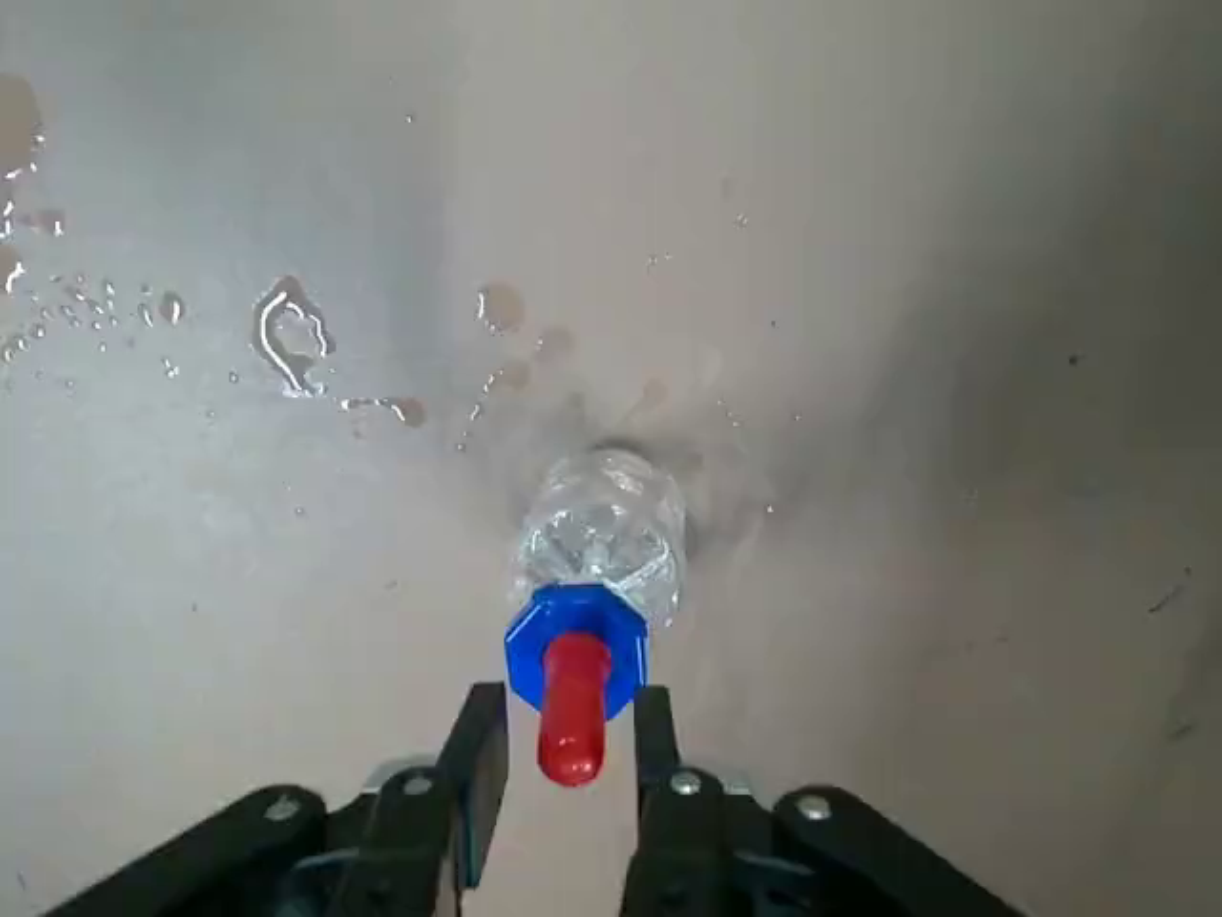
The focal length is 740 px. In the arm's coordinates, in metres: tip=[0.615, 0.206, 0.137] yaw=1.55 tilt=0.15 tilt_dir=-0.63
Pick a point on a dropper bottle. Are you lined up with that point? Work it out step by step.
Dropper bottle: at (594, 547)
Spot straight below the gripper: (572, 720)
Gap right in the image ≈ -0.004 m
Gap up in the image ≈ 0.012 m
Image right, in the arm's axes = (cos(yaw), sin(yaw)) = (cos(1.55), sin(1.55)) = (0.021, 1.000)
Image up, in the arm's axes = (-sin(yaw), cos(yaw)) = (-1.000, 0.021)
Move = gap right · image right + gap up · image up = -0.004 · (0.021, 1.000) + 0.012 · (-1.000, 0.021) = (-0.012, -0.004) m
Goal = tip + move = (0.615, 0.206) + (-0.012, -0.004) = (0.603, 0.202) m
Length of the move = √((-0.012)² + (-0.004)²) = 0.013 m
Lined up (within 0.02 m)? 0.013 < 0.02, so yes
